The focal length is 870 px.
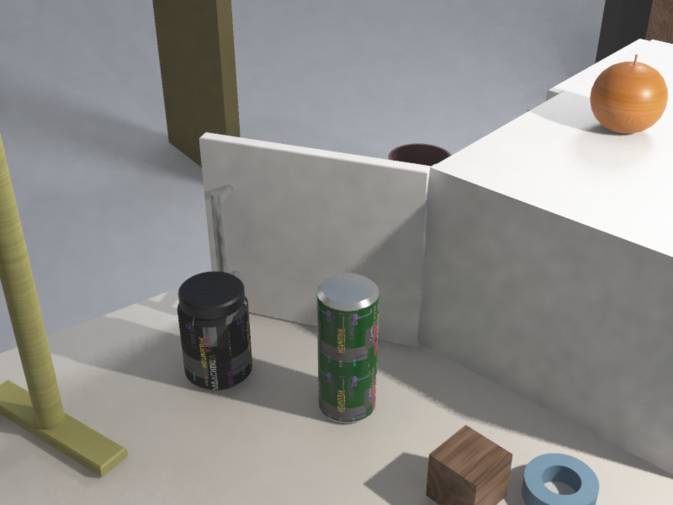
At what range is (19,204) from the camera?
2.570 meters

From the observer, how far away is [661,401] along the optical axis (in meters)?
0.710

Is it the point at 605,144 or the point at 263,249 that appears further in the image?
the point at 263,249

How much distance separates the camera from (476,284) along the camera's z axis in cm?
79.6

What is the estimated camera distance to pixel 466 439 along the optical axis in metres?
0.703

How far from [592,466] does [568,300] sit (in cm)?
14.5

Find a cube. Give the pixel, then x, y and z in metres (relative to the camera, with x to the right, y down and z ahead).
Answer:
(468, 470), at (0.103, 0.170, 0.674)

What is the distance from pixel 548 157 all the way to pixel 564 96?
0.504ft

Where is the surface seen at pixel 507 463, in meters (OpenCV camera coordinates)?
(0.136, 0.168, 0.688)

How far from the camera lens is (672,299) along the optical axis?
2.180 ft

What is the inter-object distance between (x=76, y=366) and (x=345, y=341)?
294mm

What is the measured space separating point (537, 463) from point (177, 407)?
0.327 metres

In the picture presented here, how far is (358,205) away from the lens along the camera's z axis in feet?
2.657

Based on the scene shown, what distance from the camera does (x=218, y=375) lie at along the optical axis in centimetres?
80.8

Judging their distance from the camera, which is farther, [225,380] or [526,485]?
[225,380]

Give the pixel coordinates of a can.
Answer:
(347, 347)

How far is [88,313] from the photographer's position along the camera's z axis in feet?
6.919

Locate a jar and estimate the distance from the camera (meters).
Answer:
(214,330), 0.779 meters

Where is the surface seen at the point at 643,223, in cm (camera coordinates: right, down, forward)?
(24.6, -2.3, 69.2)
